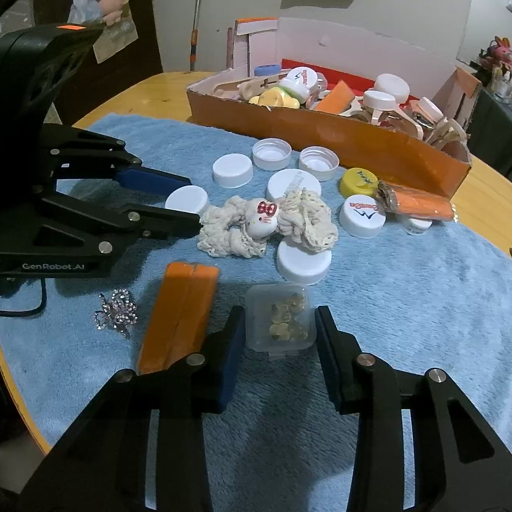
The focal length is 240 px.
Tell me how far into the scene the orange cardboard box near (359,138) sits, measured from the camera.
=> around 0.164 m
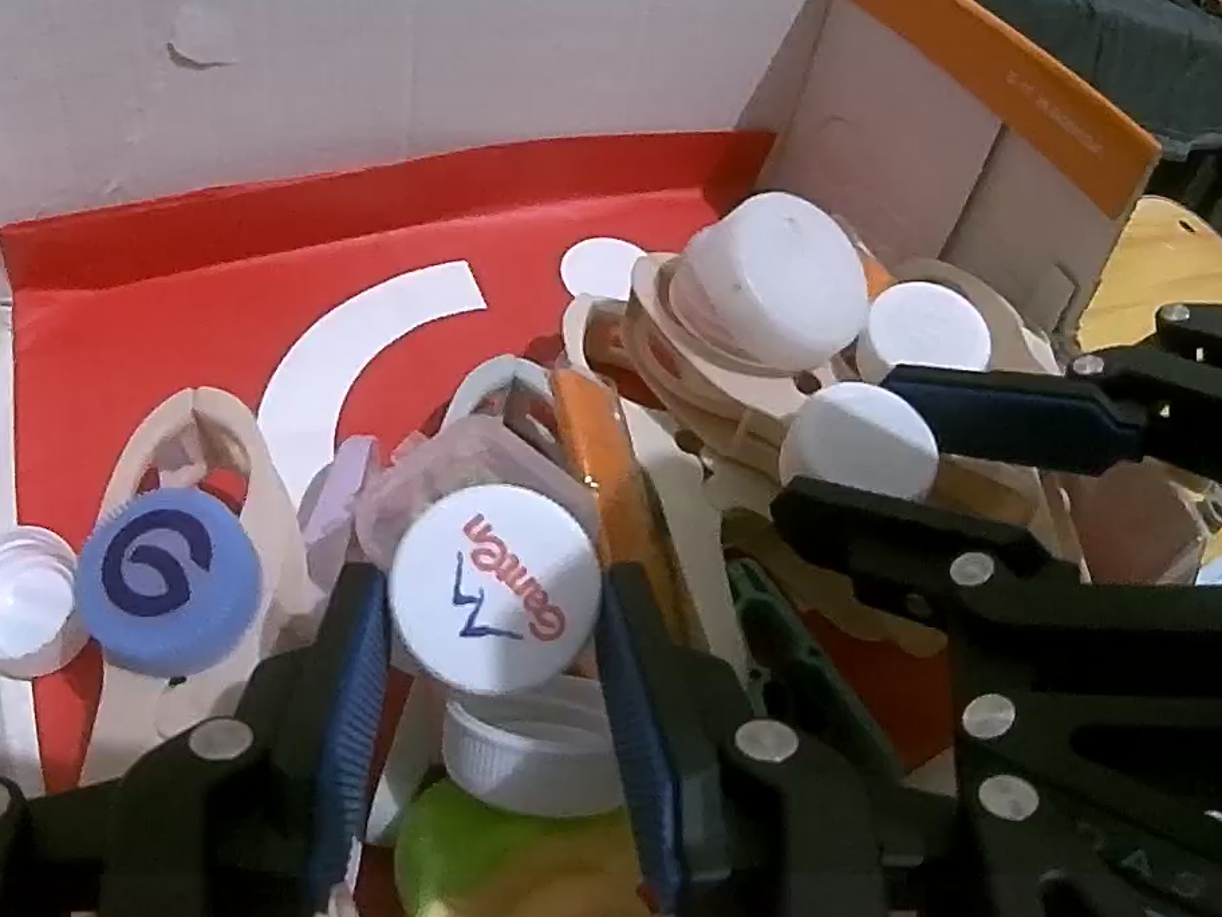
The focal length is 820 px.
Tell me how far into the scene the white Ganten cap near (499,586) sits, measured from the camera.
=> around 0.115 m
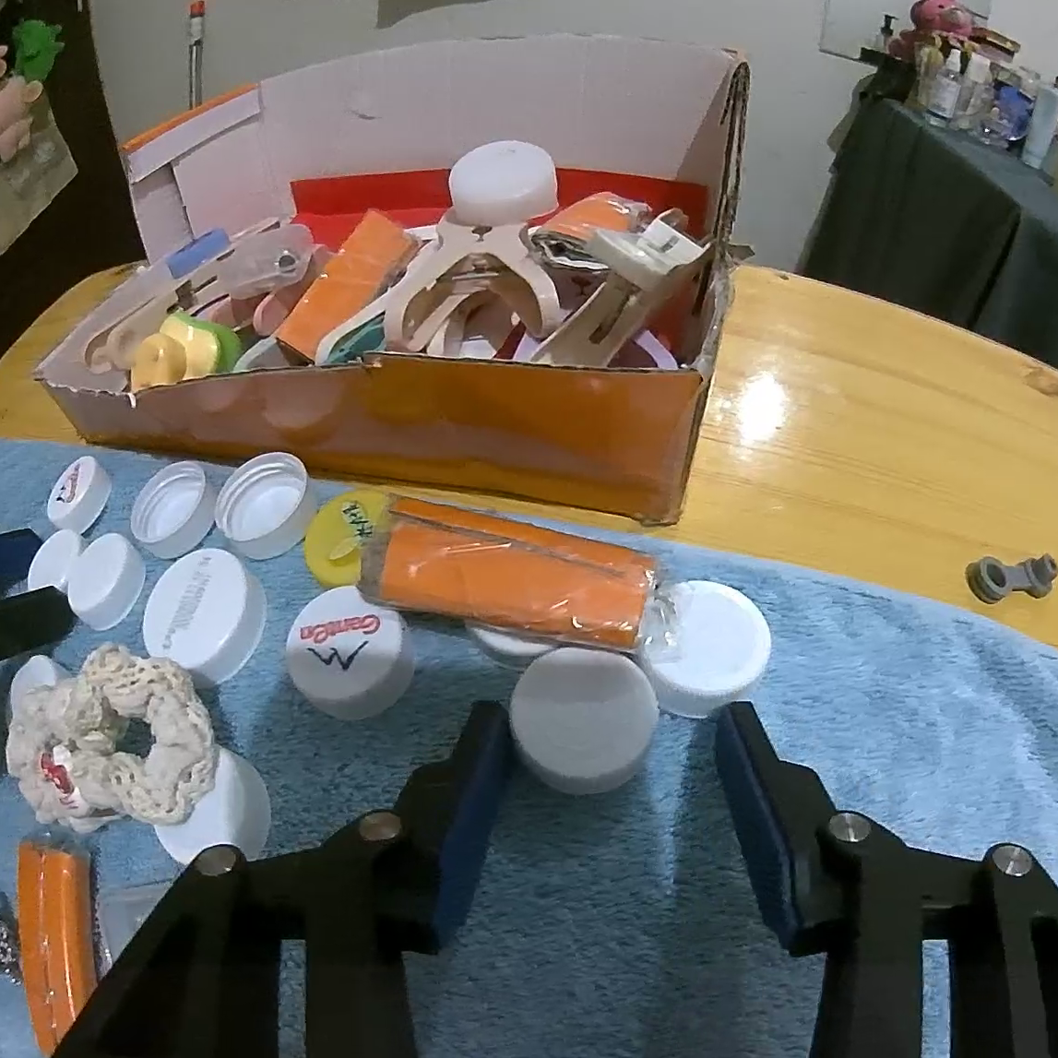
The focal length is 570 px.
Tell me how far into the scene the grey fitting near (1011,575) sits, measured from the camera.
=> around 0.153 m
